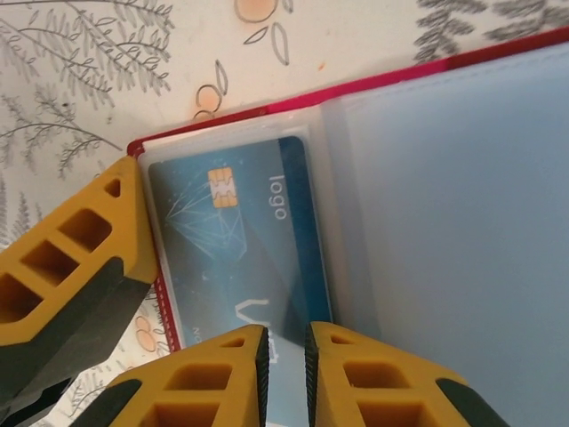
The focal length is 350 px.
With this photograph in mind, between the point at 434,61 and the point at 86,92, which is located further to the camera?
the point at 86,92

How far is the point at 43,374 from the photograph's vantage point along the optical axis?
0.076 meters

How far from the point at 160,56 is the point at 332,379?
0.102m

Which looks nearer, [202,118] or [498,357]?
[498,357]

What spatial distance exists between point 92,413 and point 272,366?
0.062 metres

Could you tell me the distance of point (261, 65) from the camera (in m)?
0.093

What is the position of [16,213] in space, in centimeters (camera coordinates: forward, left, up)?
(17.5, 13.5, 0.0)

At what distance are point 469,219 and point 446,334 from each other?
0.098ft

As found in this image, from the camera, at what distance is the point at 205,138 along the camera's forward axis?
0.103m

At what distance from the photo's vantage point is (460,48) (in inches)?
2.79

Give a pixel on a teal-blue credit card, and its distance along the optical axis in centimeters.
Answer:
[236, 240], 10.4 centimeters

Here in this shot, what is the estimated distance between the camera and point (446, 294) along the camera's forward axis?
3.26 inches

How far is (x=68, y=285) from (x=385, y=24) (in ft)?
0.310

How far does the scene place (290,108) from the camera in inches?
3.60

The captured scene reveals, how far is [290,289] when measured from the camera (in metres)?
0.099

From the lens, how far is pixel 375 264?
0.089 metres

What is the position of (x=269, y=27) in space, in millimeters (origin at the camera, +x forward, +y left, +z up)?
(89, 4, 47)
